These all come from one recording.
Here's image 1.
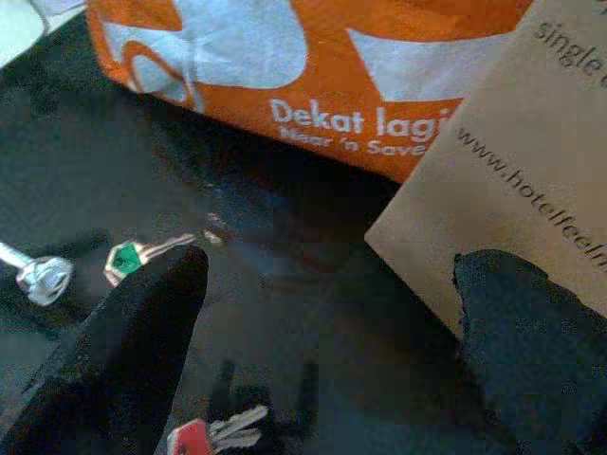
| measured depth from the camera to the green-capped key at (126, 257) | 0.23 m. |
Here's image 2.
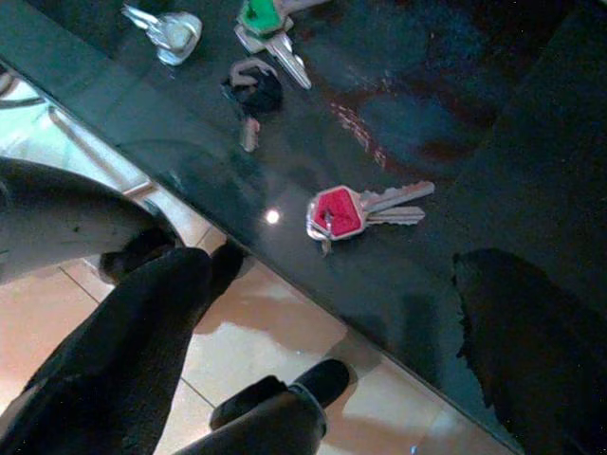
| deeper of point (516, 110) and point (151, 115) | Point (151, 115). |
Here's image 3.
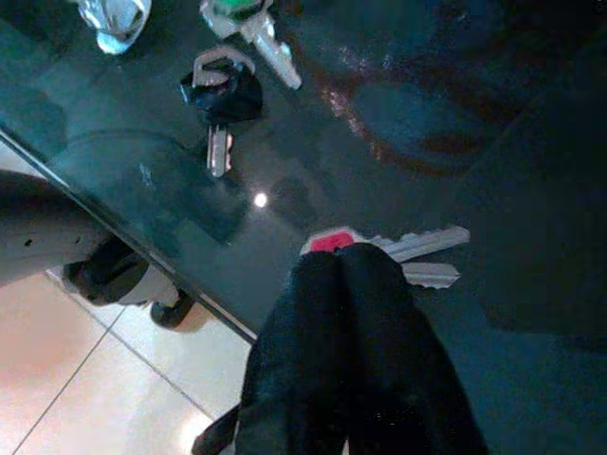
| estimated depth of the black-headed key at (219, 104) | 0.13 m. |
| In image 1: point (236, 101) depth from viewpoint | 0.24 m. |
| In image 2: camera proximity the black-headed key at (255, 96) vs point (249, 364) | The black-headed key at (255, 96). |
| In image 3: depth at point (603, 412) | 0.11 m. |
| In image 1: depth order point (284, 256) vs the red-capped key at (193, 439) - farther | Point (284, 256). |
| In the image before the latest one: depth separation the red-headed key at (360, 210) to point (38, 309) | 0.64 m. |
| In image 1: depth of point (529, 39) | 0.11 m. |
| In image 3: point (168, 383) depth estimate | 0.69 m. |
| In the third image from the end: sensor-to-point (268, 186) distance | 0.27 m. |
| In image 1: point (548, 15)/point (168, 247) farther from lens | Point (168, 247). |
